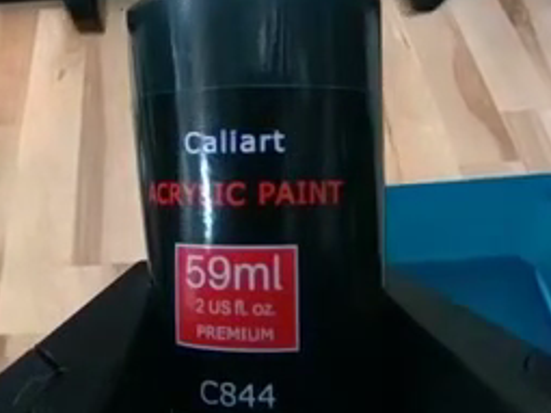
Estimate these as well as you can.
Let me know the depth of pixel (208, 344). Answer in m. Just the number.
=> 0.079
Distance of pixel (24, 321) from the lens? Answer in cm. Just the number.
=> 41.0
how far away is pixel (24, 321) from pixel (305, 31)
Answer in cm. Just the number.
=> 37.5
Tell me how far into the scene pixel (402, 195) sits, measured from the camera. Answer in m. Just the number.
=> 0.405
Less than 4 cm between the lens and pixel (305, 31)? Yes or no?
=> no
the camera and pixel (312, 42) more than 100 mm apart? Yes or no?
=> no
